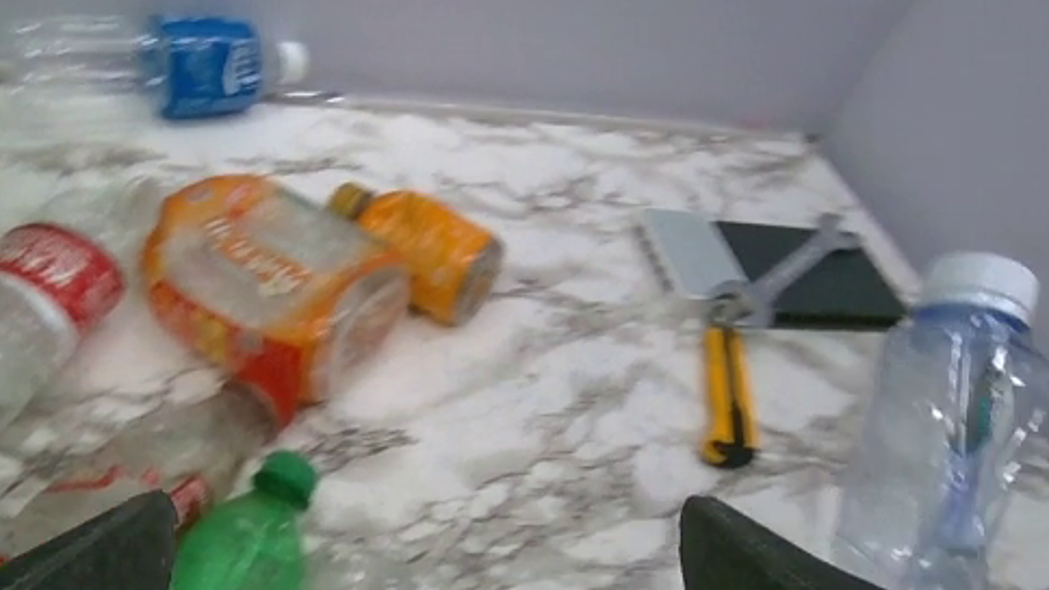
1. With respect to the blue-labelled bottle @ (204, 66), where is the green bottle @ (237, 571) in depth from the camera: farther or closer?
closer
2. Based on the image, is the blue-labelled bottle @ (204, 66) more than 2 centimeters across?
yep
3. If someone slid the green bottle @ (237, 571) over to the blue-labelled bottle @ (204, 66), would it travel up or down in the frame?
up
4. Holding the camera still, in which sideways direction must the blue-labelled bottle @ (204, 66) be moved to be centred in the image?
right
